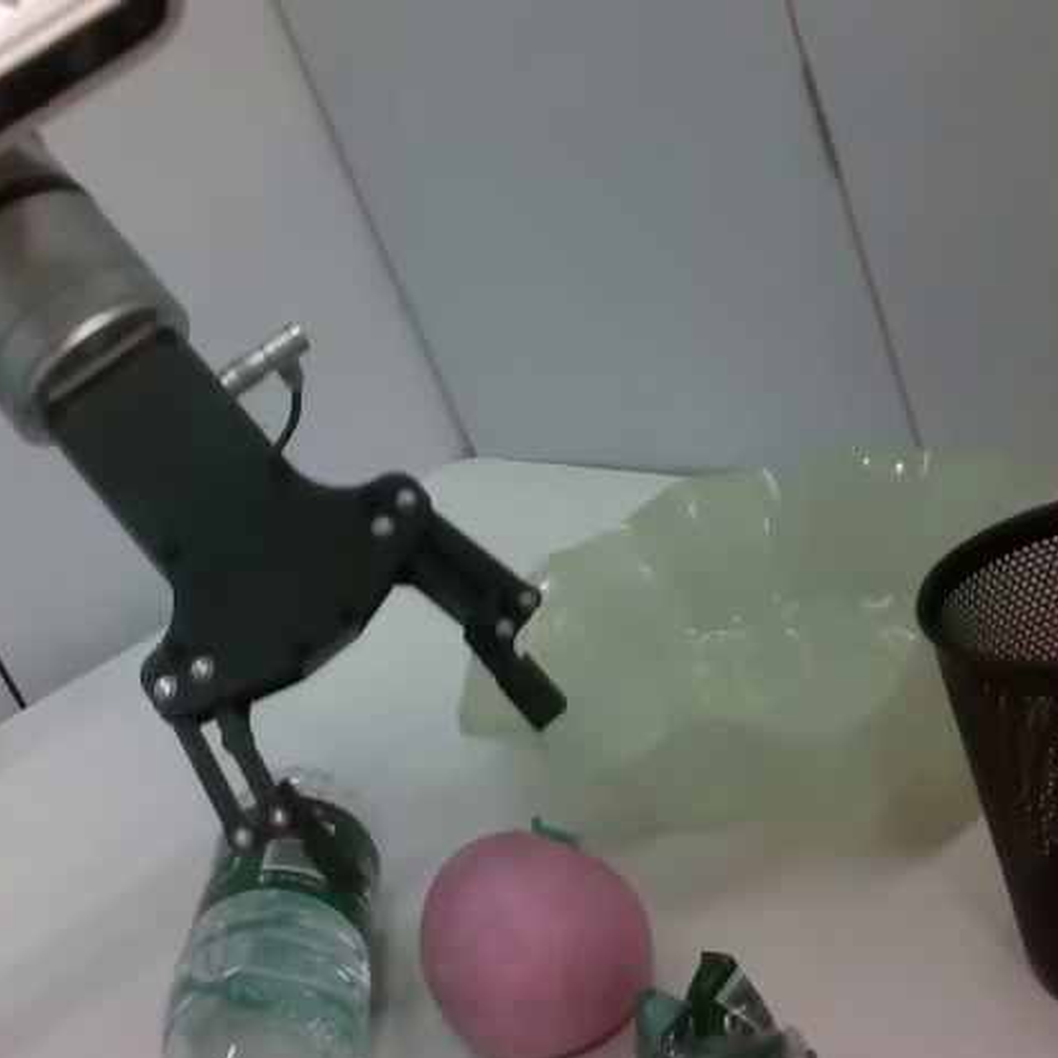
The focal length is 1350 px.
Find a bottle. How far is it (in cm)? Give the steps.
Pixel: (268, 994)
Endpoints: (197, 918), (368, 930)
Span in the image = √((368 − 197)² + (930 − 918)²) = 171 px
Real span ≈ 5.3 cm
Distance = focal length × real span ÷ span in the image = 1350 × 5.3 ÷ 171 = 41.8 cm
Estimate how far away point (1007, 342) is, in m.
0.542
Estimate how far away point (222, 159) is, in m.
0.886
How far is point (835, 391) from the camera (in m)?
0.638
